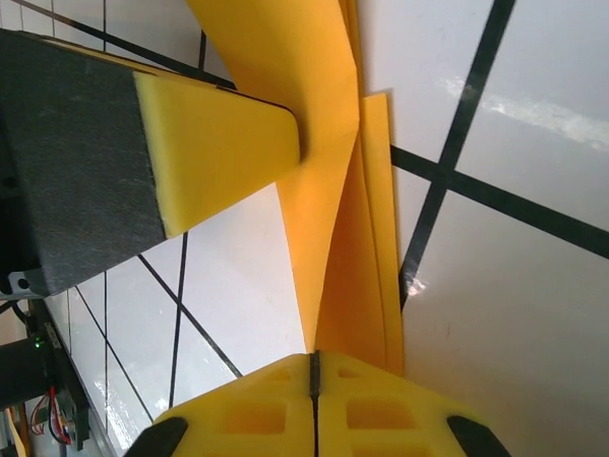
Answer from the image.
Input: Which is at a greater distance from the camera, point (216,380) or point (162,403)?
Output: point (162,403)
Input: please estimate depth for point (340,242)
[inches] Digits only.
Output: 3.9
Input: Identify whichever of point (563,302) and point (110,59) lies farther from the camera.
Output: point (110,59)
